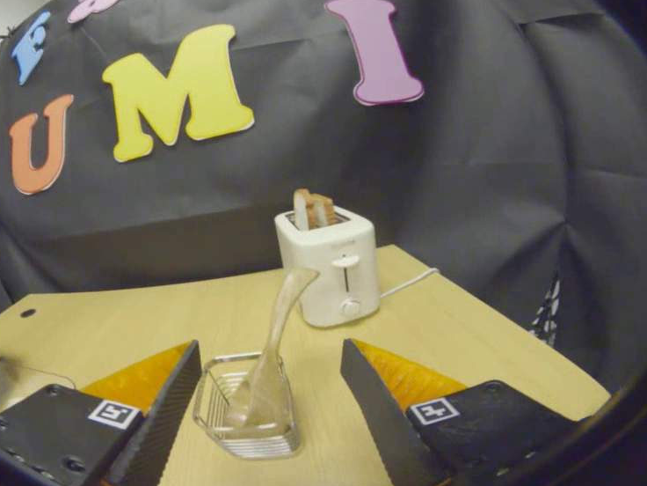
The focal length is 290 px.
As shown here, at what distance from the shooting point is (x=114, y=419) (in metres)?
0.05

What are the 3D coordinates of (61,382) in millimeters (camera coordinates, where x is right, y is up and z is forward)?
(-376, -251, 248)

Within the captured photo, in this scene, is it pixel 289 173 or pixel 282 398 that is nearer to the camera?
pixel 282 398

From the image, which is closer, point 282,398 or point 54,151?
point 282,398

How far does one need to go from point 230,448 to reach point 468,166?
0.67 m

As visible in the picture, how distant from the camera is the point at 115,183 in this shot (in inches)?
20.87

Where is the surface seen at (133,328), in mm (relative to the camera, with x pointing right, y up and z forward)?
(-342, -185, 429)

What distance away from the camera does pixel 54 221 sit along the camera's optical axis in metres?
0.53

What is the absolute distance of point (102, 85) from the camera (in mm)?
458

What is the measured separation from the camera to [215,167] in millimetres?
539

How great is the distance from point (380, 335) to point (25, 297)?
42.64 inches

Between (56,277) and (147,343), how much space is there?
0.57m

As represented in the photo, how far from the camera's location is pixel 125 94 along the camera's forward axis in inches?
18.45

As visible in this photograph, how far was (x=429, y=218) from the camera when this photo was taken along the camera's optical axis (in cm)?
62.4

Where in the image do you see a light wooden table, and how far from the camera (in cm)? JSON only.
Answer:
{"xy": [127, 328], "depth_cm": 43.0}

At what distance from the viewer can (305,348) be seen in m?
0.37

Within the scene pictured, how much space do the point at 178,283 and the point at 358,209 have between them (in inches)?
18.66

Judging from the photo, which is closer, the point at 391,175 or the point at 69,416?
the point at 69,416
